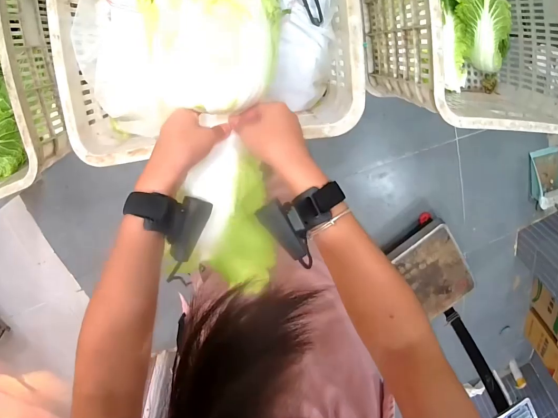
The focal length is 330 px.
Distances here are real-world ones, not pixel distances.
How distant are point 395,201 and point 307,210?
1084mm

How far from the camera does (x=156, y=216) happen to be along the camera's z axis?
279 millimetres

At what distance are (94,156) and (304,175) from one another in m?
0.314

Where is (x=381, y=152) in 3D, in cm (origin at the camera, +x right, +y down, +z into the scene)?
(40.2, -22.6, 122.1)

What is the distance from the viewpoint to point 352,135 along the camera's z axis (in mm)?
1192

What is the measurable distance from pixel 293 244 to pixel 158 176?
0.160 meters

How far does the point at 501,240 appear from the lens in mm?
1454

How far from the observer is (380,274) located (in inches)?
11.70

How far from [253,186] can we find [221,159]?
51 mm

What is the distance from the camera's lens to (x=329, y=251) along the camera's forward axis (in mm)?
316

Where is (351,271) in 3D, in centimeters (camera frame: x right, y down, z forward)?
(7.1, 6.1, 30.7)

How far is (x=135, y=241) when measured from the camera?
0.270 m

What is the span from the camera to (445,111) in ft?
1.360

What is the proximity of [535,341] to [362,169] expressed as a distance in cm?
220.9

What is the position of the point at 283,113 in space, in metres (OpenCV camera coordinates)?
(0.005, -0.108, 0.355)

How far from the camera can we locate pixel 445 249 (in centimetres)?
124.0

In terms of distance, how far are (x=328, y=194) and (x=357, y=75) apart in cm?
18.8

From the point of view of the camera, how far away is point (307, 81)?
441mm
